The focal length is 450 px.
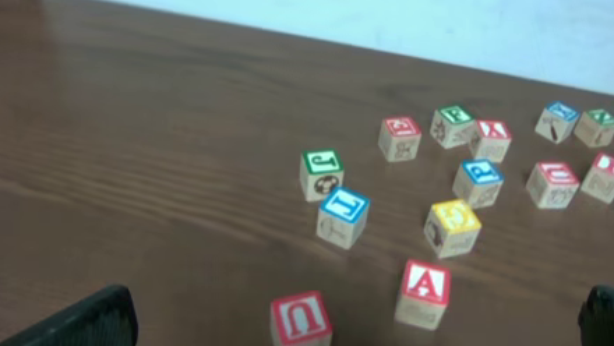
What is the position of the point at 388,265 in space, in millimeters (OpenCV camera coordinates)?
(63, 70, 343)

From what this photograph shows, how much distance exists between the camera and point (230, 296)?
1.049 feet

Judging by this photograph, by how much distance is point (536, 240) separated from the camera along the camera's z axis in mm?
366

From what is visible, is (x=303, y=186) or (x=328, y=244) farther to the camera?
(x=303, y=186)

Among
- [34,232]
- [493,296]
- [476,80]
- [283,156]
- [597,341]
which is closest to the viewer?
[597,341]

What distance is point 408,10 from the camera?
0.556 m

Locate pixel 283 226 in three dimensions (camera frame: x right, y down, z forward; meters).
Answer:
(-0.017, 0.042, 0.367)

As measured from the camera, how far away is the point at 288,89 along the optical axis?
51.3cm

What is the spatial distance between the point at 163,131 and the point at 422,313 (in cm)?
29.1

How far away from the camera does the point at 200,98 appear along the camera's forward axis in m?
0.490

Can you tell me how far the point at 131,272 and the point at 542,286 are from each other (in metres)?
0.301

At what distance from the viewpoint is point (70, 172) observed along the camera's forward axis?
0.401 metres

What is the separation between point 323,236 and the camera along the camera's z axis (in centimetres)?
35.8

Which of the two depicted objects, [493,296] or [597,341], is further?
[493,296]

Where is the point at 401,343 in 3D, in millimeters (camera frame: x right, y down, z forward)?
(62, 112, 297)

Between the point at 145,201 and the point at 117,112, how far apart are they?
0.437ft

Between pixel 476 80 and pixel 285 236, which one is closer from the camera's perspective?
pixel 285 236

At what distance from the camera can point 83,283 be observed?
1.058 feet

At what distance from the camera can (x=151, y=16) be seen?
0.630 m

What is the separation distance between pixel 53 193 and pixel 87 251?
0.236 ft

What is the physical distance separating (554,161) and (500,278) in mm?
180

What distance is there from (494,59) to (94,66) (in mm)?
486

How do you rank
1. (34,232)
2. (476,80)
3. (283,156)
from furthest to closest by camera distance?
(476,80), (283,156), (34,232)
